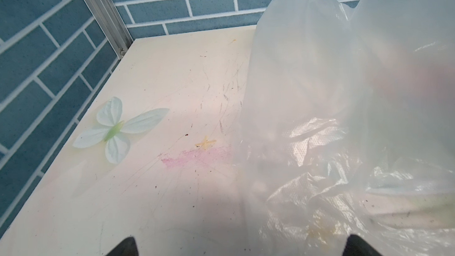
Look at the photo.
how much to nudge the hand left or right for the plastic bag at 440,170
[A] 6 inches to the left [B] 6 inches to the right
B
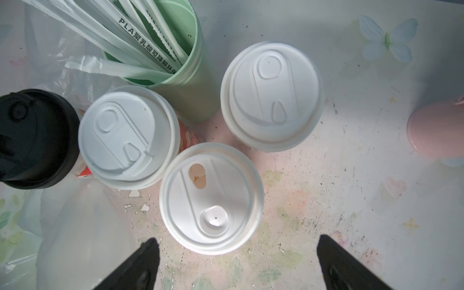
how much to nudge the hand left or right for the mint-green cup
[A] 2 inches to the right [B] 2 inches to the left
B
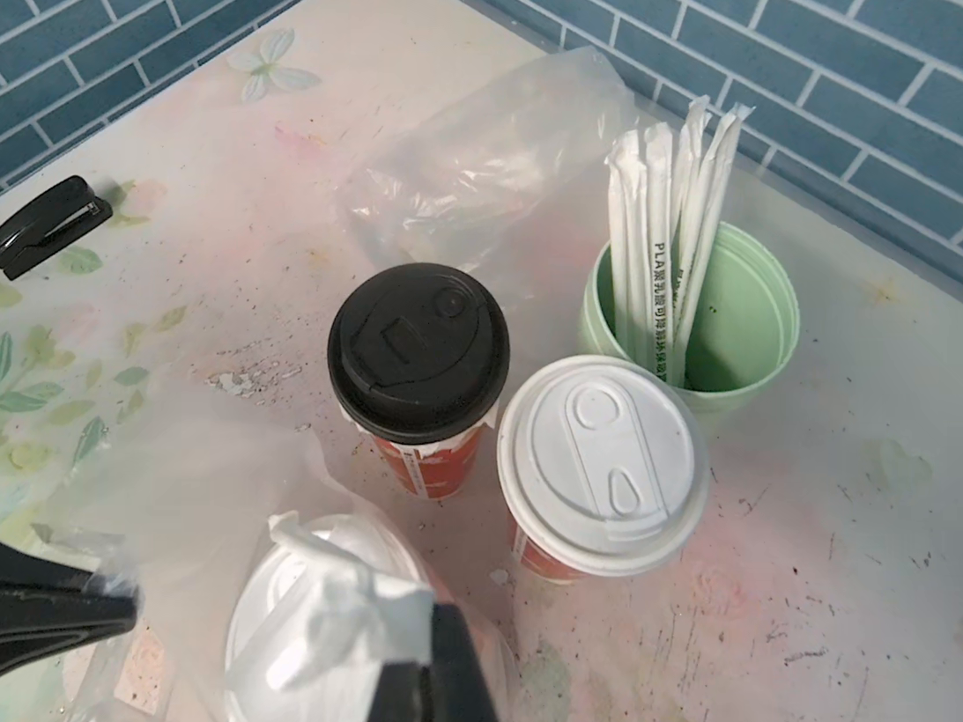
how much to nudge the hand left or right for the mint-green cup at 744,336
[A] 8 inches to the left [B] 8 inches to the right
B
